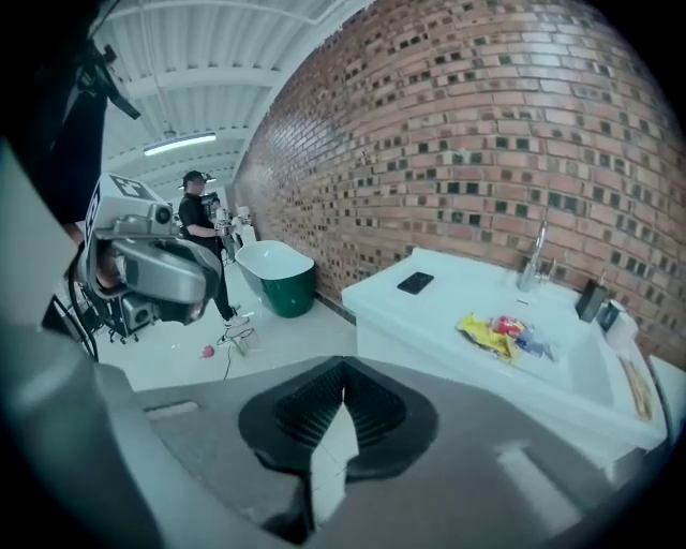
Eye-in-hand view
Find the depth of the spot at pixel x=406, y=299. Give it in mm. 481 mm
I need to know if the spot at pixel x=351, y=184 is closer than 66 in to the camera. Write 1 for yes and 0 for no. 1
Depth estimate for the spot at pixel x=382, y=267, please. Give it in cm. 100.0 cm
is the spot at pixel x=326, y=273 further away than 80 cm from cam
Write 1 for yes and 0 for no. 1
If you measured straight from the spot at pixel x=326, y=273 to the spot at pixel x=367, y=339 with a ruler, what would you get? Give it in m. 1.078 m
